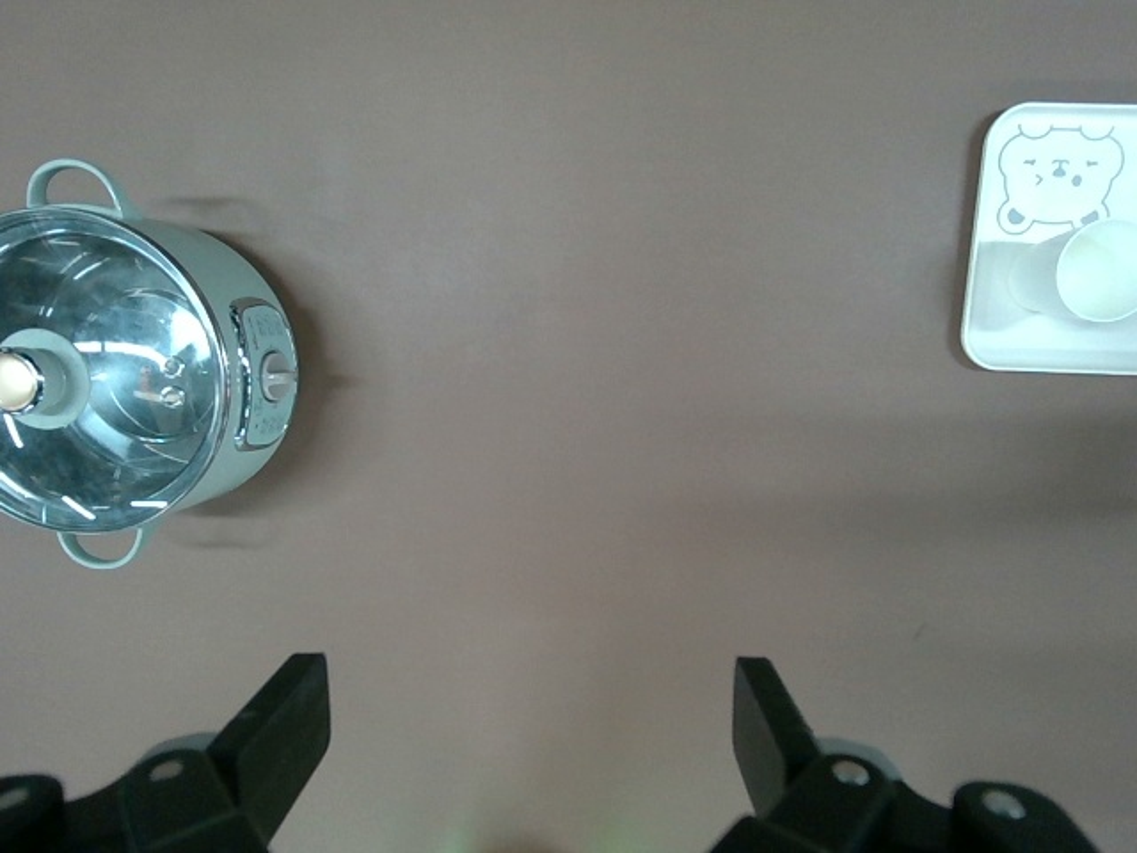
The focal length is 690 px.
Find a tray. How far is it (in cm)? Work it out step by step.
Position in the image: (1066, 340)
Edges: (1048, 103), (1048, 372)
Size in pixels = 372 - 103 = 269 px
True size ~ 22.4 cm
Distance = focal length * true size / size in pixels = 690 * 22.4 / 269 = 57.5 cm
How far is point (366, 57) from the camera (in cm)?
59.2
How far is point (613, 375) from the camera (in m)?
0.63
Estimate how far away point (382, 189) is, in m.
0.61
